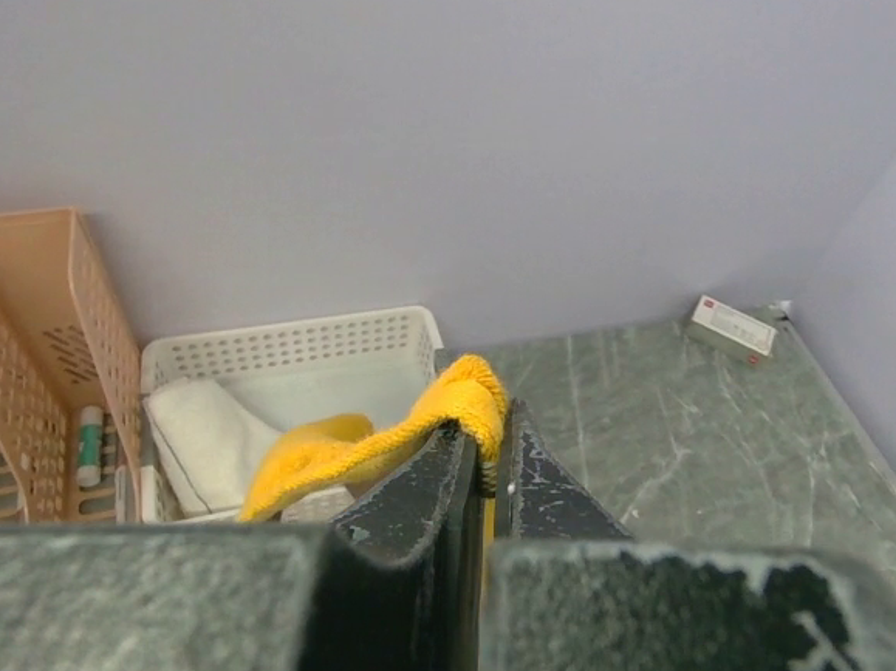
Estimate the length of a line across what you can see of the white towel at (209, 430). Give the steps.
Real size ≈ 9.5 cm
Edges: (170, 481), (234, 399)
Apparent size = √((234 − 170)² + (481 − 399)²) = 104 px
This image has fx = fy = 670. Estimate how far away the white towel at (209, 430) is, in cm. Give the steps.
Distance from the camera = focal length × real size ÷ apparent size = 670 × 9.5 ÷ 104 = 61.2 cm
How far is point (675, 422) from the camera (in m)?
0.829
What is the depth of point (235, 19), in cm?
46.6
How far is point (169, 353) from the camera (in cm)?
68.1
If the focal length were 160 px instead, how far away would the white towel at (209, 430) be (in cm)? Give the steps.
Distance from the camera = focal length × real size ÷ apparent size = 160 × 9.5 ÷ 104 = 14.6 cm
